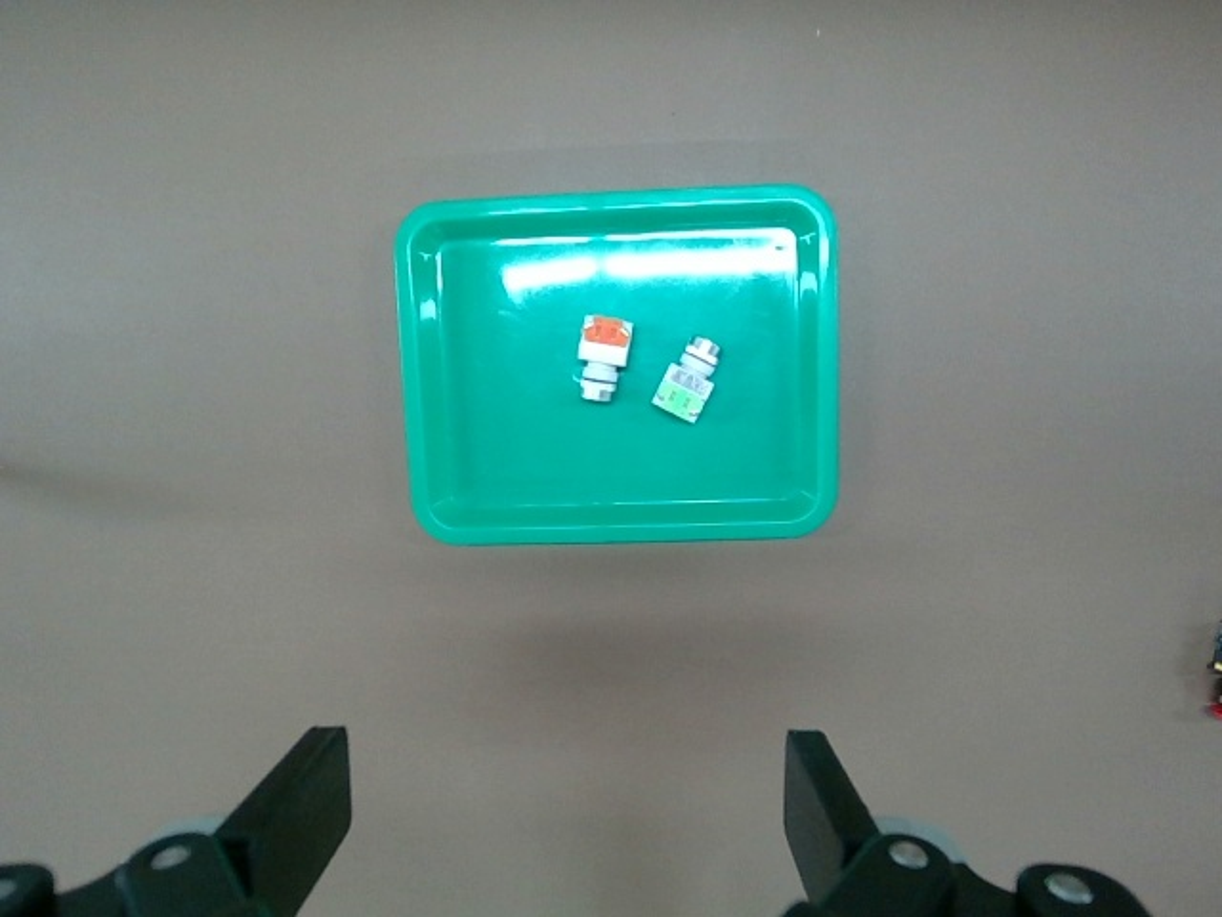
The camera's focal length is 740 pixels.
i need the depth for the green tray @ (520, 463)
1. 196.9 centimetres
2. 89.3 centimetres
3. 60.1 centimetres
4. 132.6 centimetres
3

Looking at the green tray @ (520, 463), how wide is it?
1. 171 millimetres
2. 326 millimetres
2

